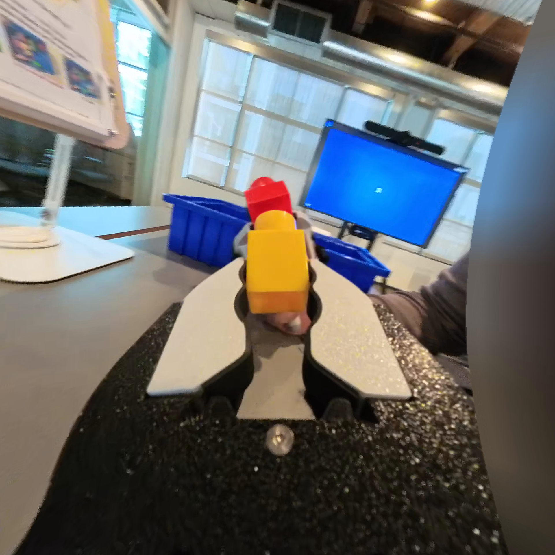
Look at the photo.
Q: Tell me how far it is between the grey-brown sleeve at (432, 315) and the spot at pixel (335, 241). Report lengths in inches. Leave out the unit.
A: 13.0
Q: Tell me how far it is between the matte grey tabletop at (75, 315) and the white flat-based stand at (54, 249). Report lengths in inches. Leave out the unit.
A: 6.3
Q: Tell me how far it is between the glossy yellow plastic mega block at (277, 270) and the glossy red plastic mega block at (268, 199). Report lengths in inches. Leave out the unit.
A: 2.8
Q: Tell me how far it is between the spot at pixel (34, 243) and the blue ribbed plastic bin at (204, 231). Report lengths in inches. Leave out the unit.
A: 8.7
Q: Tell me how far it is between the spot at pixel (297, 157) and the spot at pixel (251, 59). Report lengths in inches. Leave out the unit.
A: 62.8
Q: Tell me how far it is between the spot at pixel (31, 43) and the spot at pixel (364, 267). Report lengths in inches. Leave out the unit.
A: 19.6
